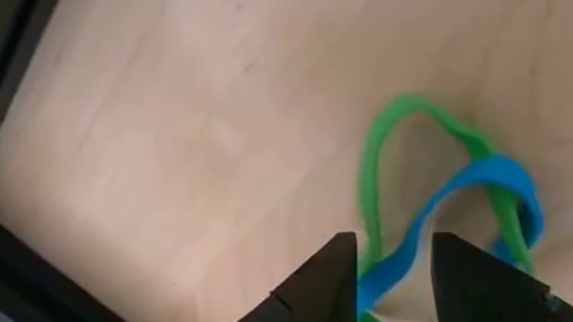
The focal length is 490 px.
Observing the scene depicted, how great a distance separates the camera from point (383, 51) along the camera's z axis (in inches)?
3.54

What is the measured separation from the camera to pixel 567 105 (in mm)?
81

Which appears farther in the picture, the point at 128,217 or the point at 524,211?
the point at 128,217

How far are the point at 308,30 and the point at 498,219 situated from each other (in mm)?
53

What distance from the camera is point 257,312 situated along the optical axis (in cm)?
6.9

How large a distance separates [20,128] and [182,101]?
0.165ft

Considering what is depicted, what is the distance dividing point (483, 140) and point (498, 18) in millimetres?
22

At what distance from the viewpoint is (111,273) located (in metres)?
0.149

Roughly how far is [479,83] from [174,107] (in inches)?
2.59

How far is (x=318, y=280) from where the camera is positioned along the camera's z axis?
0.258ft

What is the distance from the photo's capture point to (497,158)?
0.290ft

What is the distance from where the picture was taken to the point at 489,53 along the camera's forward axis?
0.271 feet

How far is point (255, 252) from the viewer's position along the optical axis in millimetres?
125

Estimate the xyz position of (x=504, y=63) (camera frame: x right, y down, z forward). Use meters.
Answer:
(0.039, -0.017, 0.082)

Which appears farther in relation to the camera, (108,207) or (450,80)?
(108,207)

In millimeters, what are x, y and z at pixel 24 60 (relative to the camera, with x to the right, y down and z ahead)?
(-59, -23, 120)

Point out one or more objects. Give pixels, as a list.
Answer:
- blue band [398, 262]
